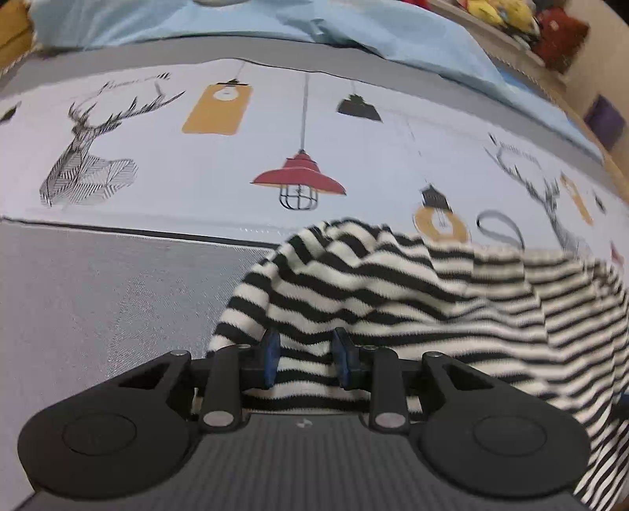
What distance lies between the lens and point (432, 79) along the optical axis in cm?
45.3

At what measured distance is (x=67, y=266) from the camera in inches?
6.79

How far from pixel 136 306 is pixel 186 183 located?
4.44 inches

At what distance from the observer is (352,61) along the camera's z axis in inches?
16.56

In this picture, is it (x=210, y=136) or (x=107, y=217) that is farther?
(x=210, y=136)

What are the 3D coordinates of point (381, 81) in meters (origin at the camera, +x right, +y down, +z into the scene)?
(0.118, -0.294, 0.394)

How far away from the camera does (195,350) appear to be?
16.5cm

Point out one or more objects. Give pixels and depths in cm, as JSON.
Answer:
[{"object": "light blue blanket", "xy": [274, 23], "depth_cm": 43.7}, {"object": "bed cover", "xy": [117, 314], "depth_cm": 16.6}]

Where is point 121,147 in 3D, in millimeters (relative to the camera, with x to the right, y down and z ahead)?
(-191, -120, 239)

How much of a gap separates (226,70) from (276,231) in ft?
0.964

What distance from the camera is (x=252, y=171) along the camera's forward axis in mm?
244

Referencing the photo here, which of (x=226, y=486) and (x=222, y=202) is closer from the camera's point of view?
(x=226, y=486)

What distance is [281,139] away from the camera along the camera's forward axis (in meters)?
0.274

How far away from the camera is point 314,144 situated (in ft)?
0.908

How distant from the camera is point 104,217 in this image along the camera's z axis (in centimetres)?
19.8

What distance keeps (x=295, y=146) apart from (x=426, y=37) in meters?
0.480

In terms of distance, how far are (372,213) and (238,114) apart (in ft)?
0.606

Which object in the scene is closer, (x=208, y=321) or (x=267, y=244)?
(x=208, y=321)
